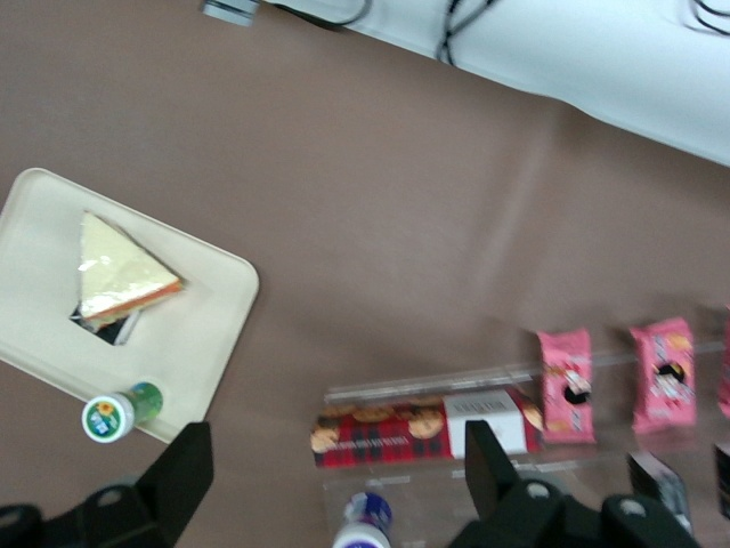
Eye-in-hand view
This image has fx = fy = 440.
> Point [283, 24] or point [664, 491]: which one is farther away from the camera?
point [283, 24]
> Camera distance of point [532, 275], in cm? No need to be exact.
55
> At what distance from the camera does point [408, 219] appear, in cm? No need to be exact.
57
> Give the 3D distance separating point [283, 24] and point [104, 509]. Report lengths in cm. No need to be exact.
63
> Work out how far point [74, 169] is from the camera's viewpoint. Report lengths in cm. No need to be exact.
61
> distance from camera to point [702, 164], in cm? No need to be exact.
54
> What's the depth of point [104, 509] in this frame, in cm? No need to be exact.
9
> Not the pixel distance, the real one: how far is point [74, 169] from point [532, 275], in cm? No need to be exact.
64
